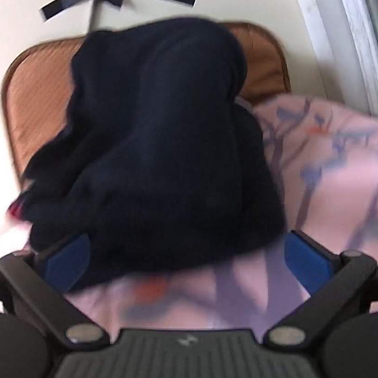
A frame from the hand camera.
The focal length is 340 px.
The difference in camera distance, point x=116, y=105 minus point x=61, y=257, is seventeen centimetres.
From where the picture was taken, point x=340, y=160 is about twenty-six centimetres away.
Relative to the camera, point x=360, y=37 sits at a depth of forty centimetres.
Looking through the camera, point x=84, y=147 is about twenty-six centimetres away.
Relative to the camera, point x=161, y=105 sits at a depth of twenty-three centimetres.
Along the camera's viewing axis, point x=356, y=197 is twenty-two centimetres out.
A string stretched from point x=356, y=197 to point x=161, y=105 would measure fifteen centimetres.
